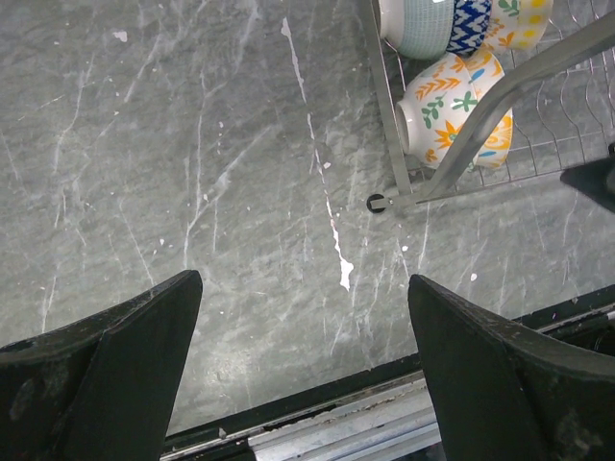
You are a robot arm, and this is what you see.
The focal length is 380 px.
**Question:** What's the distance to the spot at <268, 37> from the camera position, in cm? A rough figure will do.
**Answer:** approx. 43 cm

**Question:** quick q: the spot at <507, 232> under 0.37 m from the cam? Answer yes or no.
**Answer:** no

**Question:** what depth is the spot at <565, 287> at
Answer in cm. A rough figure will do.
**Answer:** approx. 53 cm

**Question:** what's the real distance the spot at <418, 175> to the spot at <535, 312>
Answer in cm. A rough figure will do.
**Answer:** approx. 26 cm

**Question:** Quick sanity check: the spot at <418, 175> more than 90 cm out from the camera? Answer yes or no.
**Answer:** no

